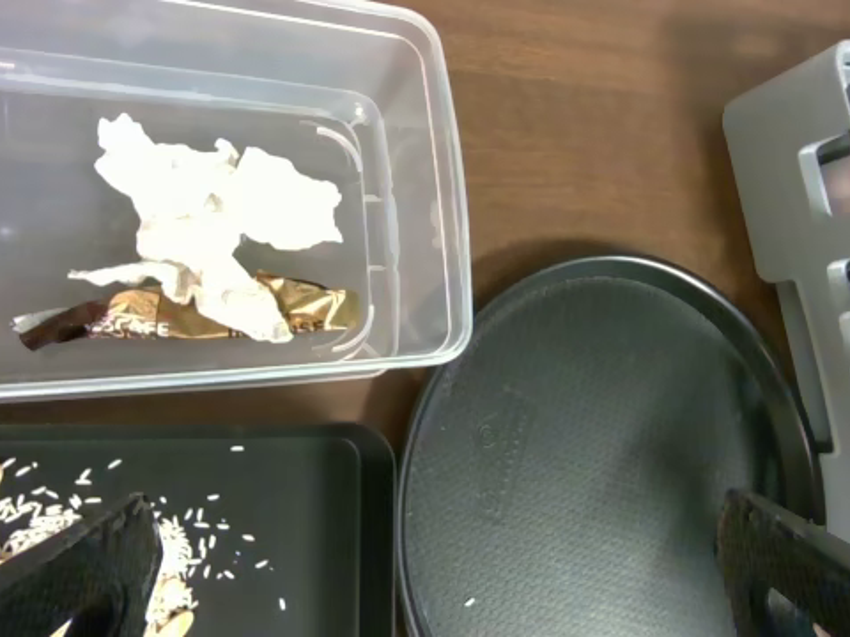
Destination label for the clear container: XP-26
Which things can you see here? I can see a clear plastic container holding a crumpled white tissue and a gold wrapper, a dark tray with white grains, a round dark pan, and part of a grey object on a brown wooden surface.
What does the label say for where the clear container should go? XP-26
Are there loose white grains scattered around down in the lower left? Yes, white rice-like grains are scattered there.
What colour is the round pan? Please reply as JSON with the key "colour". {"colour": "black"}
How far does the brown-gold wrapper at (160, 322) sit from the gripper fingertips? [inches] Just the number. 10
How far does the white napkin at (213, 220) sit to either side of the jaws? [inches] left 5
